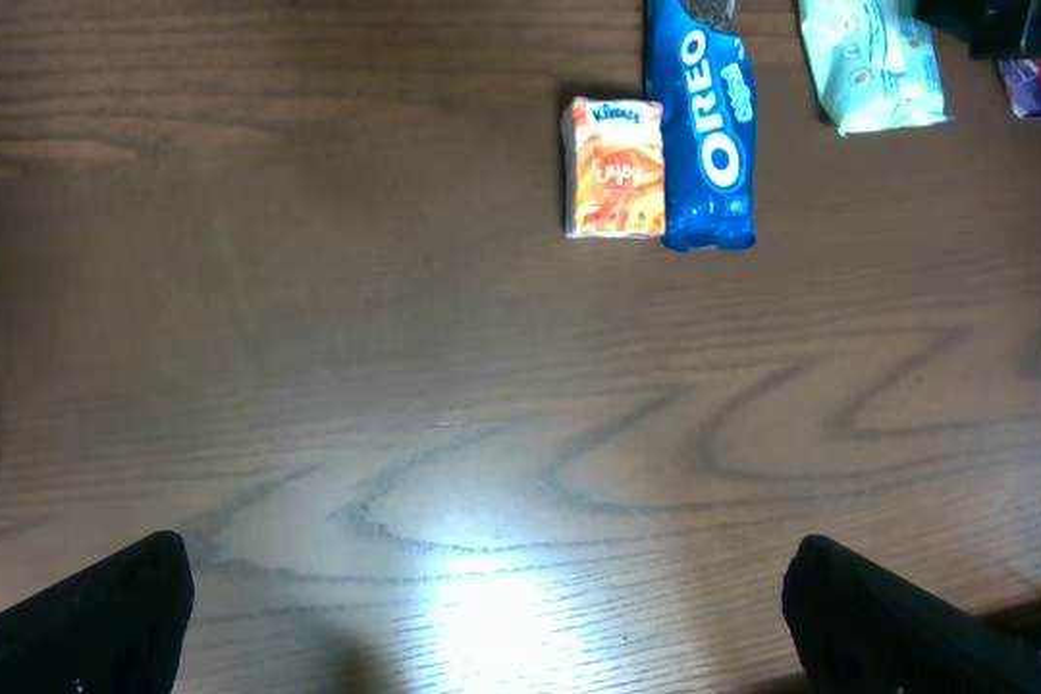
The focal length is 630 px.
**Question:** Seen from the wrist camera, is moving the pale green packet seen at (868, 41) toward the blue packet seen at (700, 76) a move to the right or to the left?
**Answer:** Left

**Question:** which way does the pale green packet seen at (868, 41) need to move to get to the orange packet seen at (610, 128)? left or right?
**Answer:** Left

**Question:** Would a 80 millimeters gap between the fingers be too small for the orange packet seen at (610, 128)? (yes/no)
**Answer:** No

